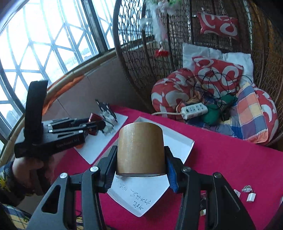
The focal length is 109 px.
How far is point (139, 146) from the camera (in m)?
0.09
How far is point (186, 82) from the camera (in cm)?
54.1
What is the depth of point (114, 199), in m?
0.26
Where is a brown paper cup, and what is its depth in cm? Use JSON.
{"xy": [140, 150], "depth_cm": 8.8}
